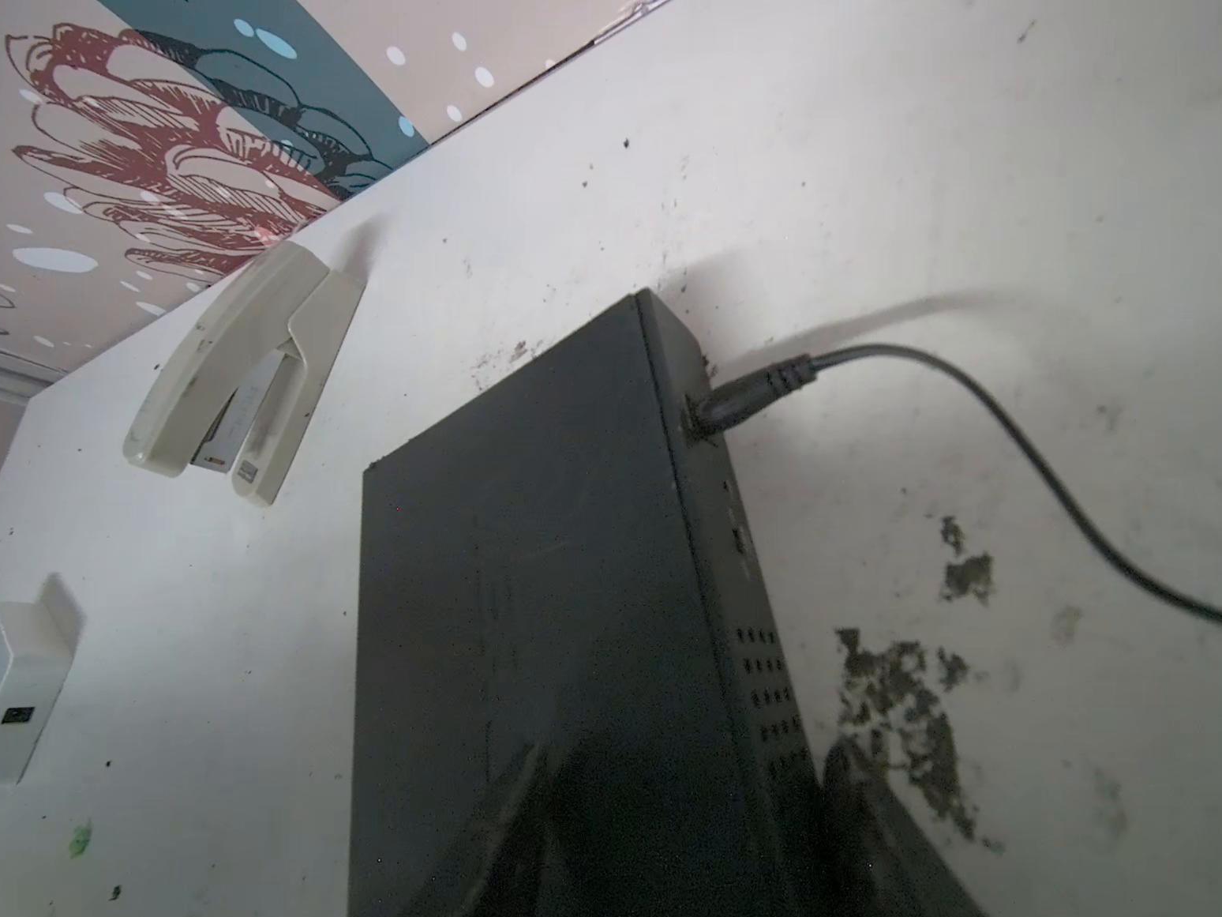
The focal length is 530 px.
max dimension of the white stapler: 9.3 centimetres
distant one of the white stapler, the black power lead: the white stapler
